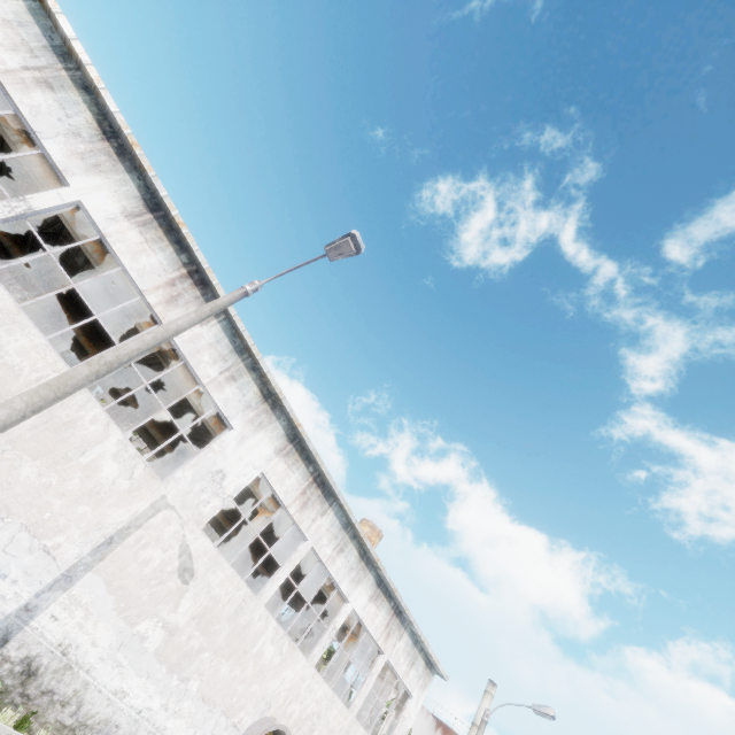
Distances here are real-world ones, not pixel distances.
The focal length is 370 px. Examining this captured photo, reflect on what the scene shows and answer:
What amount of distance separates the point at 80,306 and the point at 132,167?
1810cm

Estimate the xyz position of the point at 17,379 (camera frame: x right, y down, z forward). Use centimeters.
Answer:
(-847, 29, 890)

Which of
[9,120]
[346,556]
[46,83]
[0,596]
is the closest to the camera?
[0,596]

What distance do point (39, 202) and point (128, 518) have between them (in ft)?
28.4

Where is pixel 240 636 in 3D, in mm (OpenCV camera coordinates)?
(-4389, 9315, 12711)

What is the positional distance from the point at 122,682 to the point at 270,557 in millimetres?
23871

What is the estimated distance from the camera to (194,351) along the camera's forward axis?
11.8m

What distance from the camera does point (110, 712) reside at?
33.0ft

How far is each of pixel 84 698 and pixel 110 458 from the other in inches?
245

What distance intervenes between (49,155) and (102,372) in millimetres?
7252

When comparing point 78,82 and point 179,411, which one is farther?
point 179,411

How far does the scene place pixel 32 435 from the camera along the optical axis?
357 inches

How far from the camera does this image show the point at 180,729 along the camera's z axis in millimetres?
11305

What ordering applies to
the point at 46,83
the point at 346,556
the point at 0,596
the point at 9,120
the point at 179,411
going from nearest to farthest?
1. the point at 0,596
2. the point at 46,83
3. the point at 9,120
4. the point at 346,556
5. the point at 179,411

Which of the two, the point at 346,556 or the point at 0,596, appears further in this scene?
the point at 346,556

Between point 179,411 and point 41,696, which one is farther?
point 179,411

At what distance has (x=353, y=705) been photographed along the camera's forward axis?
16469 mm

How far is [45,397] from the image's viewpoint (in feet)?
19.1

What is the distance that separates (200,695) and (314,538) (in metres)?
5.74

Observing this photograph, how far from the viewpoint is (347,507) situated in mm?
15734

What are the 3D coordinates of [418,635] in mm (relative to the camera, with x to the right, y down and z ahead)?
(2673, 14024, 19219)

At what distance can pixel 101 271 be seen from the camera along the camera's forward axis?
41.2 feet

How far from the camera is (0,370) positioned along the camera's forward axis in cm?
870
